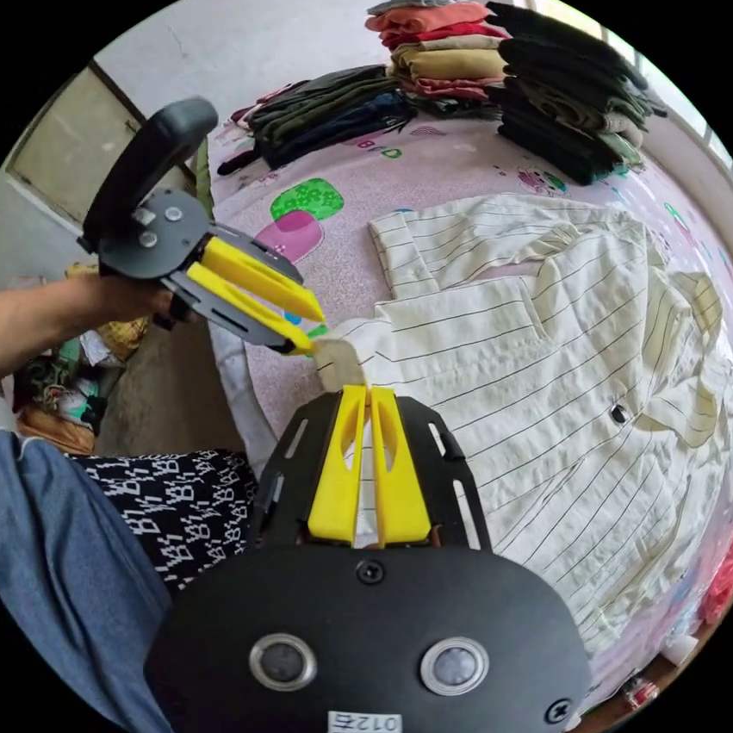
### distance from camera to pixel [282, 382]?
0.320 metres

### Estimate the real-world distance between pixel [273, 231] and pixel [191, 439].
1.376 metres

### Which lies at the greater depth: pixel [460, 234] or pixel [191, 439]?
pixel [191, 439]

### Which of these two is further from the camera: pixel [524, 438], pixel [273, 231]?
pixel [273, 231]

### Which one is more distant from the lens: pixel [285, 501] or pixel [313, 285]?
pixel [313, 285]

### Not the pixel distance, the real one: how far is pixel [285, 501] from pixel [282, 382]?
0.275 metres

